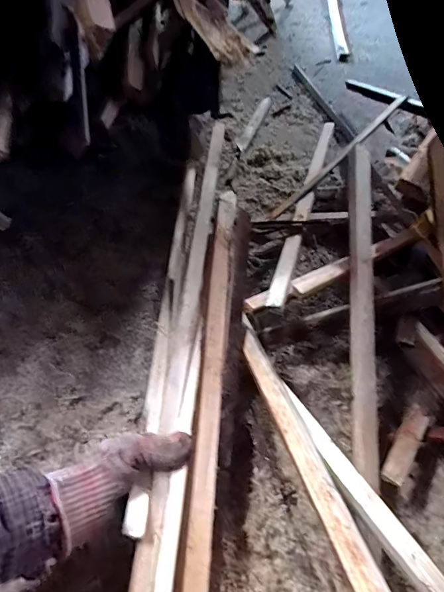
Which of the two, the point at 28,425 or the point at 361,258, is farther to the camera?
the point at 28,425

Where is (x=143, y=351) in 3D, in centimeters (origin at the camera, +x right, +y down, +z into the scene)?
(-10.0, 7.1, 49.6)

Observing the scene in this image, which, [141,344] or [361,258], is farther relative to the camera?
[141,344]

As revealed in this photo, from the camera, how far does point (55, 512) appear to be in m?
0.298

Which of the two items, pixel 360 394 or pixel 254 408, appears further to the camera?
pixel 254 408

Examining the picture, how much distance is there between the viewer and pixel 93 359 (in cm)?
48.9

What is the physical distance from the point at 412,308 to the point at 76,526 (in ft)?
1.229

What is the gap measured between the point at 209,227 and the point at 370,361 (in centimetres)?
25.3

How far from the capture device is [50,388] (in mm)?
467

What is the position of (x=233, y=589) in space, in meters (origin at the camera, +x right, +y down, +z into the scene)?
(0.010, 0.258, 0.343)

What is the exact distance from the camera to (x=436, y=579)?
0.935ft

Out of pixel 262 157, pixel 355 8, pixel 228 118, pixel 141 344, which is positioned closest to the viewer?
pixel 141 344

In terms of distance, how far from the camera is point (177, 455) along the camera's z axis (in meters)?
0.346

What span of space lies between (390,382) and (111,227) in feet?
1.482

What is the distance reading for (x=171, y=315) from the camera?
0.450 metres

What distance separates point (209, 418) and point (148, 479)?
74mm

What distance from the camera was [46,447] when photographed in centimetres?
43.0

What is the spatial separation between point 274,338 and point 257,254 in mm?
171

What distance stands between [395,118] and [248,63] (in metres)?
0.369

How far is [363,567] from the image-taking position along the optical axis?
0.263 meters

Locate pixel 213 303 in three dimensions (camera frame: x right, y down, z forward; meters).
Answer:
(-0.010, 0.009, 0.438)

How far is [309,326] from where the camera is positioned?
441mm

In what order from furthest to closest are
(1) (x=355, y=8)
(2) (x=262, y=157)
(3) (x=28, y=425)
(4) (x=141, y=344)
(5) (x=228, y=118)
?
(1) (x=355, y=8), (5) (x=228, y=118), (2) (x=262, y=157), (4) (x=141, y=344), (3) (x=28, y=425)
